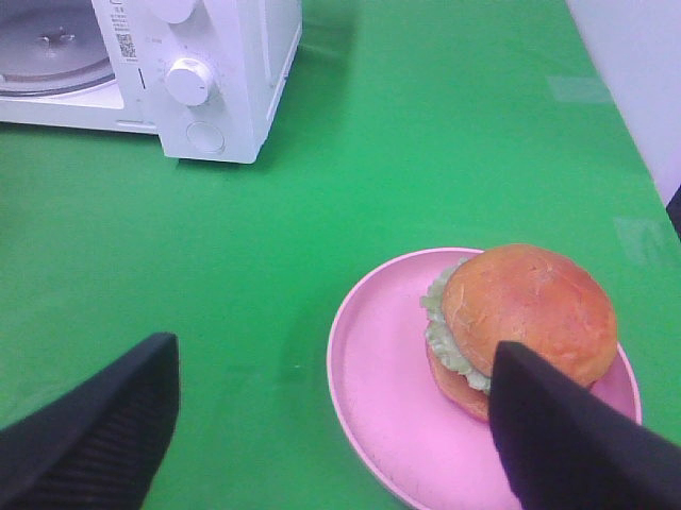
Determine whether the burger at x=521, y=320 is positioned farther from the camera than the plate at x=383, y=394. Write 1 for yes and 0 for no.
0
